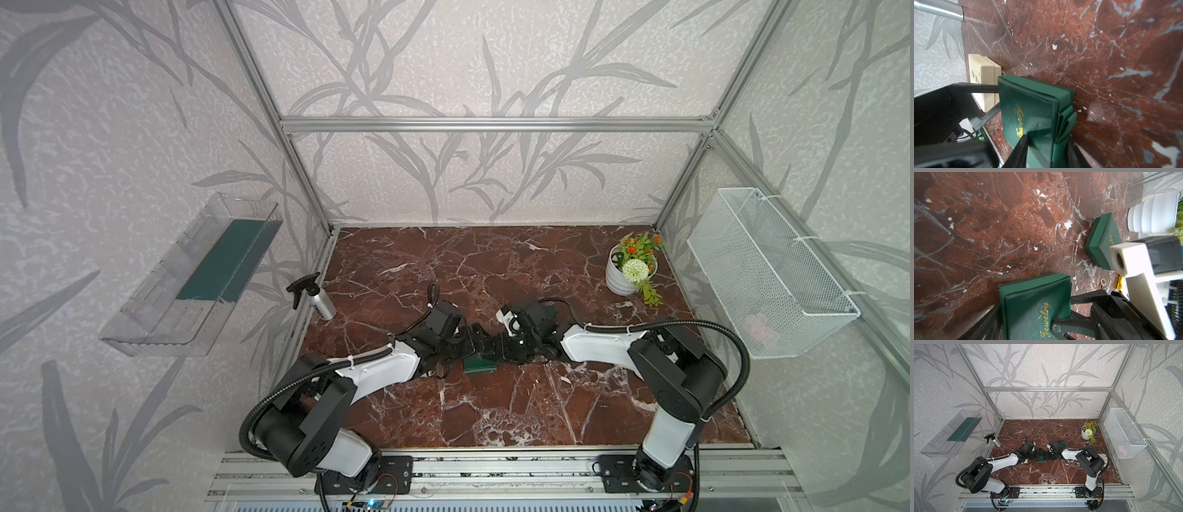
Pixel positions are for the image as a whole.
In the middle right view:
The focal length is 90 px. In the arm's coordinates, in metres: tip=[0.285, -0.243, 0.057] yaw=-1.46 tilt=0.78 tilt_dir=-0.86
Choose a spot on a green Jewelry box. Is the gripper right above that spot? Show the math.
Green Jewelry box: at (1030, 302)
Spot straight below the gripper: (1042, 305)
Offset right in the image ≈ -0.014 m
Offset up in the image ≈ 0.008 m
Image right, in the arm's axes = (cos(yaw), sin(yaw)) = (cos(-1.46), sin(-1.46)) = (0.111, -0.994)
Image up, in the arm's axes = (-sin(yaw), cos(yaw)) = (0.994, 0.111)
Move = offset right × image right + offset up × image up = -0.014 × (0.111, -0.994) + 0.008 × (0.994, 0.111) = (0.006, 0.015) m
Target = tip + move = (0.285, -0.243) + (0.006, 0.015) = (0.291, -0.228) m
Distance to move = √(0.006² + 0.015²) = 0.016 m
Lined up (within 0.02 m)? 0.016 < 0.02, so yes
